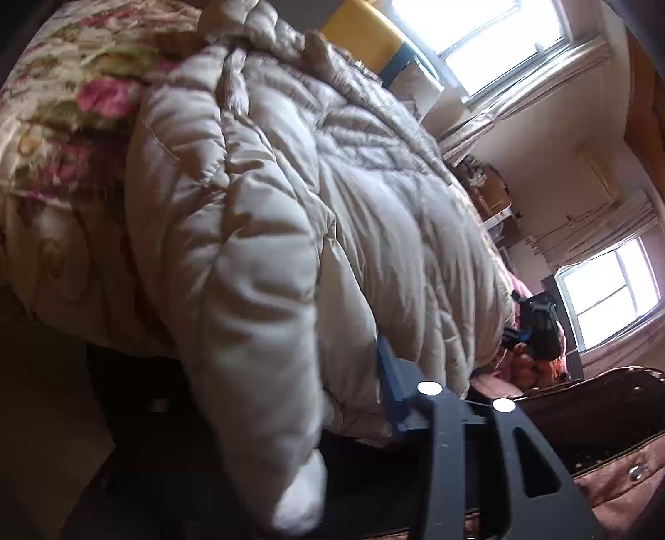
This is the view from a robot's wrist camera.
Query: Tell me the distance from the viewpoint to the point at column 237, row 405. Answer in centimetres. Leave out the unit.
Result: 6.5
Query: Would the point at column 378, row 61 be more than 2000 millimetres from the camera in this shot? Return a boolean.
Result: False
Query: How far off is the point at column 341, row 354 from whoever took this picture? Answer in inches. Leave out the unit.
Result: 4.1
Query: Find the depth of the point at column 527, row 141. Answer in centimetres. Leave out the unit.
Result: 175.7
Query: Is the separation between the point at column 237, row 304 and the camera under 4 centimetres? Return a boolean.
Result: False
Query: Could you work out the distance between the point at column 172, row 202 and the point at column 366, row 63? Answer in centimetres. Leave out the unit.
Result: 128.8
